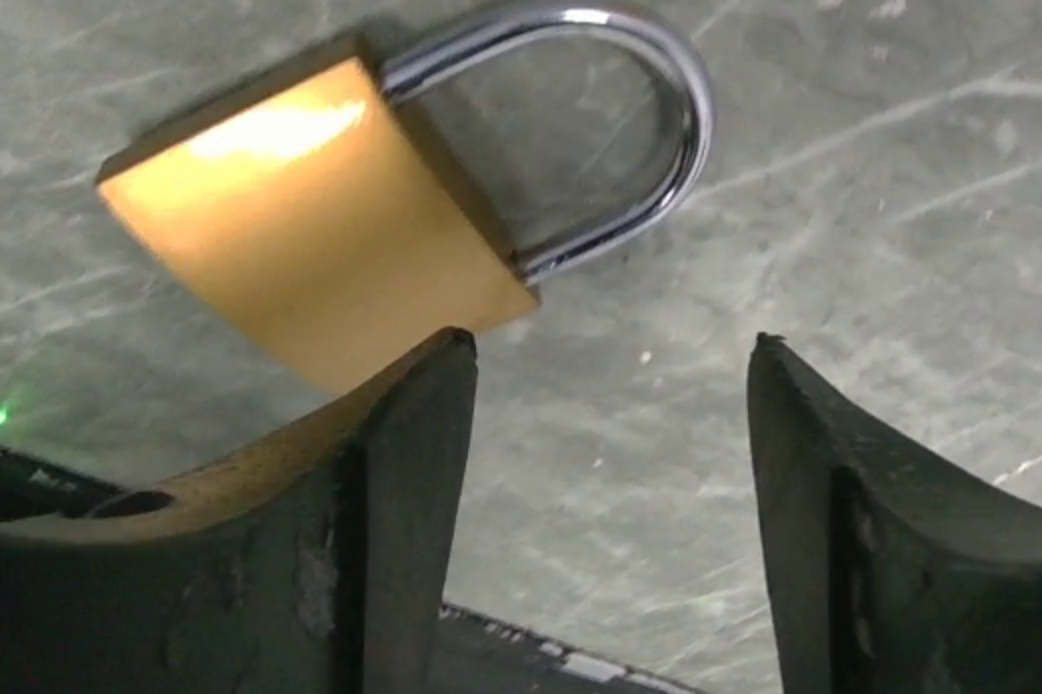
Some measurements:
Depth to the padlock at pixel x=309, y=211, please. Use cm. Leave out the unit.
14.8

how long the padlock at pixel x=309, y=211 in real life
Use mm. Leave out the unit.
101

